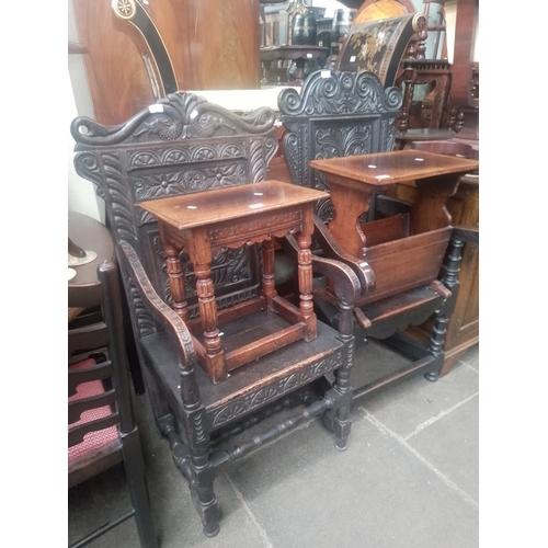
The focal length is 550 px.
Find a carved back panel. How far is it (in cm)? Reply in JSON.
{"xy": [171, 170], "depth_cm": 152.3}
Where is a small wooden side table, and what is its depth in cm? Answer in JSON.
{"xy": [236, 231], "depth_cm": 133.1}
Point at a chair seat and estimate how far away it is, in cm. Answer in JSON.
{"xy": [250, 375], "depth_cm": 145.6}
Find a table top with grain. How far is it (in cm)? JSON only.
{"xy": [229, 204], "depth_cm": 136.0}
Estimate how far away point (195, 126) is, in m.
1.524
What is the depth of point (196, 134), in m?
1.530
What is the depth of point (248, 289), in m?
1.770
